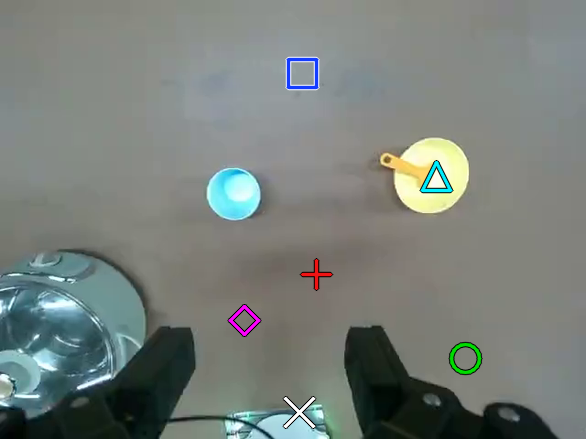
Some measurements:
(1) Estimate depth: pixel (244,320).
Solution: 25.7 inches.
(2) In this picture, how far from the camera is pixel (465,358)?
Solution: 27.1 inches.
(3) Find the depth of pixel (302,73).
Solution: 21.8 inches.
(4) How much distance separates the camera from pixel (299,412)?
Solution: 27.8 inches.
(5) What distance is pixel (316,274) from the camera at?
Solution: 25.0 inches.
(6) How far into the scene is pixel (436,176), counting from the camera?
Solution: 23.4 inches.
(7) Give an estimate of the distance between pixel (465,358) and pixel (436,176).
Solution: 14.5 inches.
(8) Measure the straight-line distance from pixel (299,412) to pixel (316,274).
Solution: 11.8 inches.
